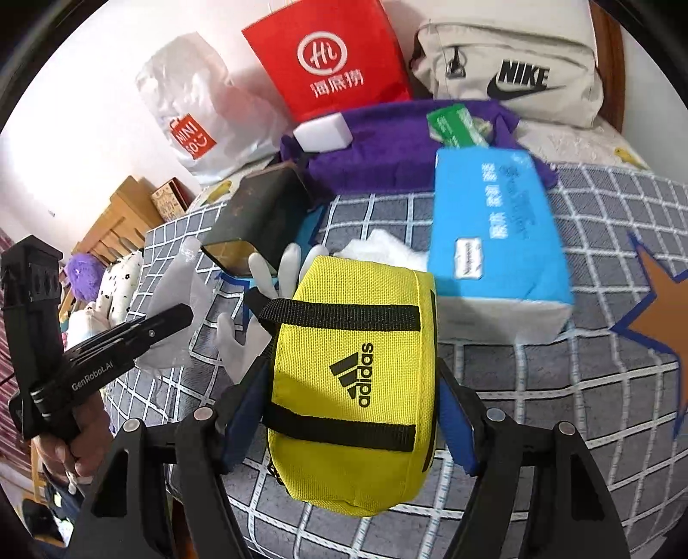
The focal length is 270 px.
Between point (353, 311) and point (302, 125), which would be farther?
point (302, 125)

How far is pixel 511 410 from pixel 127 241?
147.0 cm

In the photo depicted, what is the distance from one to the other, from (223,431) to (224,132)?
496 millimetres

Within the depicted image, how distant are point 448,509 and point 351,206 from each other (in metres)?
0.287

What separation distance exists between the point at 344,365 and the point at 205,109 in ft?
1.589

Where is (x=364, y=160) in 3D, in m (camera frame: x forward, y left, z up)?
(0.319, -0.020, 0.174)

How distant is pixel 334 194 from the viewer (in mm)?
297

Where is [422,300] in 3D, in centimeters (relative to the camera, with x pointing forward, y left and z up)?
(11.0, -3.1, -0.3)

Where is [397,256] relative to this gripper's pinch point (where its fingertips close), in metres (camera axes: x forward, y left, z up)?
(0.077, -0.037, 0.065)

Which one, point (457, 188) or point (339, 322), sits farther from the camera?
point (457, 188)

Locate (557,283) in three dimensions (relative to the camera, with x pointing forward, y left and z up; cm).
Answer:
(10.9, -11.0, 0.5)

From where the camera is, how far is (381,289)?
113 mm

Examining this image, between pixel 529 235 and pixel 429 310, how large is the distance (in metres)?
0.084

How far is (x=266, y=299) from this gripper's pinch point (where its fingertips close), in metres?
0.129

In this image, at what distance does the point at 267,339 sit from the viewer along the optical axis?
0.679 feet

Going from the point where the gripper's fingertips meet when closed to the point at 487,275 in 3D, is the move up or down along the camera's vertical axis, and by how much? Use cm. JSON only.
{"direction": "up", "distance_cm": 4.5}

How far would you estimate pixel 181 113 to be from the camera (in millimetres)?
325

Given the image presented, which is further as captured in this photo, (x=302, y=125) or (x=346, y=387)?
(x=302, y=125)

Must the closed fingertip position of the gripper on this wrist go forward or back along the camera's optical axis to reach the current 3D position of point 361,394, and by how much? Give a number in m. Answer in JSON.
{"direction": "back", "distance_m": 0.033}

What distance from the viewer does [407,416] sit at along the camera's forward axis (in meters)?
0.090

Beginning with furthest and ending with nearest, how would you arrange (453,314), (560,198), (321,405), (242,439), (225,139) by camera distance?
(225,139)
(560,198)
(453,314)
(321,405)
(242,439)

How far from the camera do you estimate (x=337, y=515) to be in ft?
0.422

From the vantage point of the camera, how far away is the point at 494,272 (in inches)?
4.90

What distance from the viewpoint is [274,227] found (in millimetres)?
249

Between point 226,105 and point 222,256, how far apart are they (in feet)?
1.049

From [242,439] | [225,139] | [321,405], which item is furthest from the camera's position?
[225,139]

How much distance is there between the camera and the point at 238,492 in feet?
0.499
